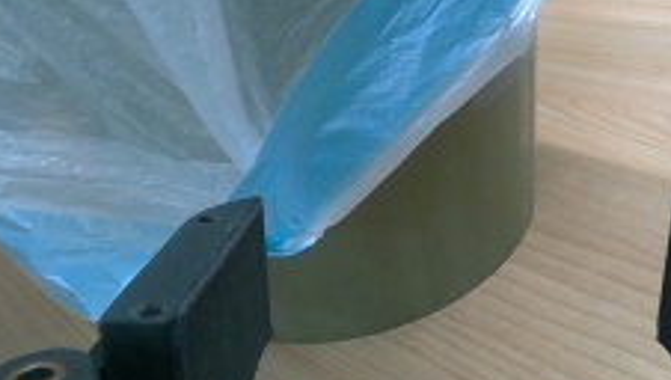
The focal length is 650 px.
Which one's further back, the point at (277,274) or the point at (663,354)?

the point at (277,274)

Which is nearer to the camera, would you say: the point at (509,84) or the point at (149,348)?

the point at (149,348)

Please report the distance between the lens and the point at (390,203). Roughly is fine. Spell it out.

twenty centimetres

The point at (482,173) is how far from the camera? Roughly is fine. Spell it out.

twenty-two centimetres

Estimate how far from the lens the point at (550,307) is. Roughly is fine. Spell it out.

twenty-two centimetres

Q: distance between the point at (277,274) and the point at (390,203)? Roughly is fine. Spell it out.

five centimetres

